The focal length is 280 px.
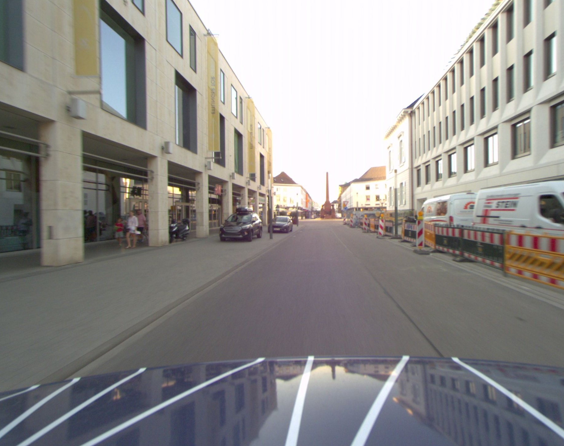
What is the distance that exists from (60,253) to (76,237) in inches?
26.8

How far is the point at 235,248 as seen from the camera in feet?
47.5

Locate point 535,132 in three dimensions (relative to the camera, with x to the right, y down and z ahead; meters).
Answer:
(12.01, -4.28, 11.93)

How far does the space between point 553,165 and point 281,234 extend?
17654 millimetres

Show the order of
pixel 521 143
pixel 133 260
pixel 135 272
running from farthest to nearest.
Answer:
pixel 521 143 → pixel 133 260 → pixel 135 272

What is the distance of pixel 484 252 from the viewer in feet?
22.2

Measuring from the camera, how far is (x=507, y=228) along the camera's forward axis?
27.0 ft

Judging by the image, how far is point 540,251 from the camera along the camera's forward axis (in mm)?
5004

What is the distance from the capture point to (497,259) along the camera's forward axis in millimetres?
6232

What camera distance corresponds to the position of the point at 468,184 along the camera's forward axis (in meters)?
18.1

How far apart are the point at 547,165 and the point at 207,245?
1666cm

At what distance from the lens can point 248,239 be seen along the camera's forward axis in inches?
636

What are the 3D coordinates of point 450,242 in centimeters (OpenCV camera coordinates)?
(567, 66, 887)

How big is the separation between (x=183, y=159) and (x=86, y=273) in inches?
350

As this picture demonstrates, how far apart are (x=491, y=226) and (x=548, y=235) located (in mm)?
2459

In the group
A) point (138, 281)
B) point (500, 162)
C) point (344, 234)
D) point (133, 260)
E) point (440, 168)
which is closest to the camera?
point (138, 281)

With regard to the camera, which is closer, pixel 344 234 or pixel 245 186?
pixel 344 234

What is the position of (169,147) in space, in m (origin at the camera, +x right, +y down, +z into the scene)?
(-5.30, -3.63, 14.04)

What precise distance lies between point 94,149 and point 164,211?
378 cm

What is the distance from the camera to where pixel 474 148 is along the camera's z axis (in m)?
17.6

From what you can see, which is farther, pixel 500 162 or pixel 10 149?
pixel 500 162

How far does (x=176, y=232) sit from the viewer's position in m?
15.8

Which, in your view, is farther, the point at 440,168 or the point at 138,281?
the point at 440,168
